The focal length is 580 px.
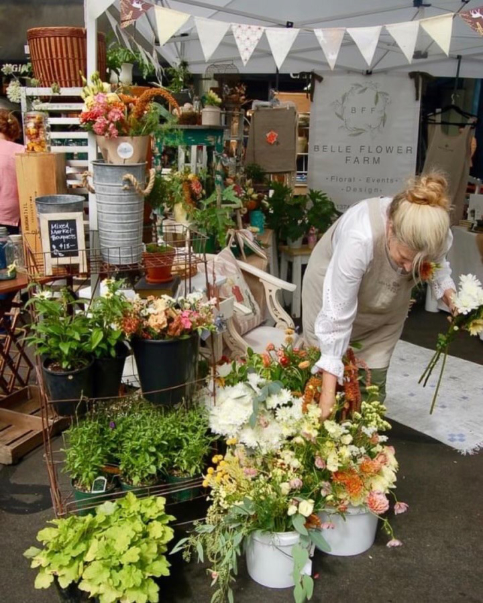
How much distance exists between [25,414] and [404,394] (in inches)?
86.8

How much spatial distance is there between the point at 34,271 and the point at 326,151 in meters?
3.44

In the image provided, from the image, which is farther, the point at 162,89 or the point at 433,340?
the point at 433,340

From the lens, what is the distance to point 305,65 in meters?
5.59

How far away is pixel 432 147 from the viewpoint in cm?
568

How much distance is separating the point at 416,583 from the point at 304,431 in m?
0.71

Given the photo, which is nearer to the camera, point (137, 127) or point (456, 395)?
point (137, 127)

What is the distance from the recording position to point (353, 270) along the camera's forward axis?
1957 millimetres

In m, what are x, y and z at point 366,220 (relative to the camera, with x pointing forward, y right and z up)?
(2.04, 0.44, 0.28)

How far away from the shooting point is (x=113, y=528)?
1.83 m

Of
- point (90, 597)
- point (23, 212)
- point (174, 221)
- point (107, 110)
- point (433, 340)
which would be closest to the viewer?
point (90, 597)

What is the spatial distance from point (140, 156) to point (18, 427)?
1.57 meters

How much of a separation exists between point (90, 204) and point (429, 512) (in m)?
1.97

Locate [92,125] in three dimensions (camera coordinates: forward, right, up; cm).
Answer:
(224, -58, 68)

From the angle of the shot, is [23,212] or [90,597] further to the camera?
[23,212]

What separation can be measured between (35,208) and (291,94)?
7.14m

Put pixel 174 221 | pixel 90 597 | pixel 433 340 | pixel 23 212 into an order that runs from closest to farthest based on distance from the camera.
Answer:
pixel 90 597 → pixel 23 212 → pixel 174 221 → pixel 433 340

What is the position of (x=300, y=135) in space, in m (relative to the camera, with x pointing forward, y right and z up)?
(8.70, 0.88, 2.50)

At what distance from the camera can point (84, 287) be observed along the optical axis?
9.01ft

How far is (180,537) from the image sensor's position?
7.41 feet

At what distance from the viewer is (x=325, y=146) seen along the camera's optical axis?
505cm

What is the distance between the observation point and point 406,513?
246 centimetres

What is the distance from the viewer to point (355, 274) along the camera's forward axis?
196 centimetres
